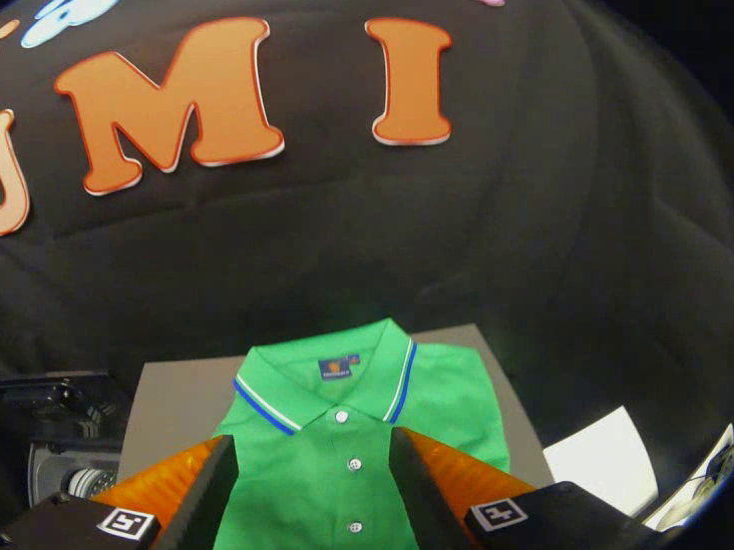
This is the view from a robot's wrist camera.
The range from the camera to the folded green polo shirt at pixel x=326, y=497 is 170 mm.
From the grey worktop at pixel x=170, y=401 to the folded green polo shirt at pixel x=326, y=497 it is 199 mm.
The grey worktop at pixel x=170, y=401 has a depth from the camera of 264 mm.
The camera sees pixel x=376, y=352 at a depth of 313 mm.
Pixel x=94, y=210 and pixel x=428, y=365 sit about 687 mm from each other.
Pixel x=487, y=253 and pixel x=428, y=365 differ in depth, and the closer of them is pixel x=428, y=365.
